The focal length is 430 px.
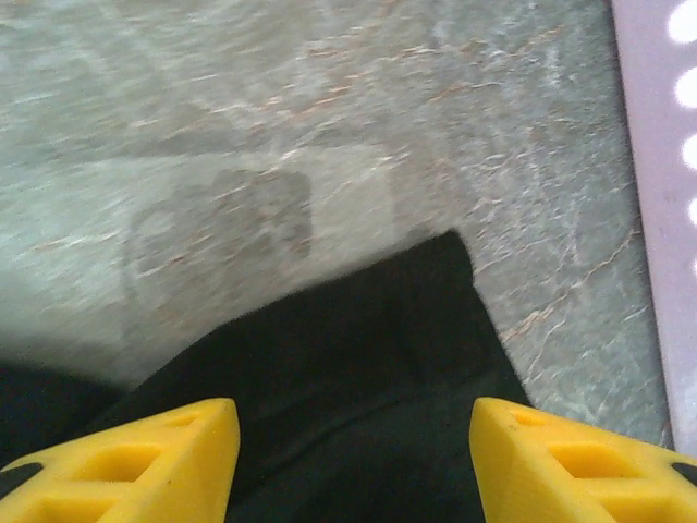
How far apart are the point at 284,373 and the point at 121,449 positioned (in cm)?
3.8

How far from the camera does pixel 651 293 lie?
12.6cm

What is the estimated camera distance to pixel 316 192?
101 mm

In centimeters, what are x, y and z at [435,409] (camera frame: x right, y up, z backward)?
(2.2, -4.0, -11.2)

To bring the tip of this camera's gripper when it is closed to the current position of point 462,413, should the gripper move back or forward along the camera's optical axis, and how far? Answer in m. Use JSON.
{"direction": "forward", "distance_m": 0.020}

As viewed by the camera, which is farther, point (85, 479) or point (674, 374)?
point (674, 374)

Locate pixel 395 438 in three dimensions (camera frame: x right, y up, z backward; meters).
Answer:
(0.011, -0.046, -0.109)

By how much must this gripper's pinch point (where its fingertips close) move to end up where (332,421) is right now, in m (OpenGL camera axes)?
(-0.005, -0.005, -0.011)

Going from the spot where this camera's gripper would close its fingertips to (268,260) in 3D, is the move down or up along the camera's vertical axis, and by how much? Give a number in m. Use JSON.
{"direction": "up", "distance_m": 0.034}

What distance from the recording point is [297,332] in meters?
0.102

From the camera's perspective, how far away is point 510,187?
11.3 centimetres

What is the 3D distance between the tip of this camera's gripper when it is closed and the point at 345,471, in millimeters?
22

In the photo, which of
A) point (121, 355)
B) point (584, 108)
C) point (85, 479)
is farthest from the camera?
point (584, 108)

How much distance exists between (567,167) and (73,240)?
0.124m

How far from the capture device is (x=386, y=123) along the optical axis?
0.104 m

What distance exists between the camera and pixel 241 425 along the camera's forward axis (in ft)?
0.327

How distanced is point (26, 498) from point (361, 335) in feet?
0.225

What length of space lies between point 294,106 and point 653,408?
141 millimetres

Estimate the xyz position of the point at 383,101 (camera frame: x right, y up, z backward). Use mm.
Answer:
(7, 38, -103)

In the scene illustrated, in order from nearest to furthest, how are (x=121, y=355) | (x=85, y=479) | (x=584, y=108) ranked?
1. (x=85, y=479)
2. (x=121, y=355)
3. (x=584, y=108)

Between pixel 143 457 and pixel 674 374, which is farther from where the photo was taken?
pixel 674 374

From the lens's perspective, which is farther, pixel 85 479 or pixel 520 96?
pixel 520 96

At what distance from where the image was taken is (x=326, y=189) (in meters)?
0.102

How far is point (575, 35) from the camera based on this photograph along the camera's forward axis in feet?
0.373

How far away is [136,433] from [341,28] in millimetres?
94

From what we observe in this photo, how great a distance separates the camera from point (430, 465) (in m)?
0.112
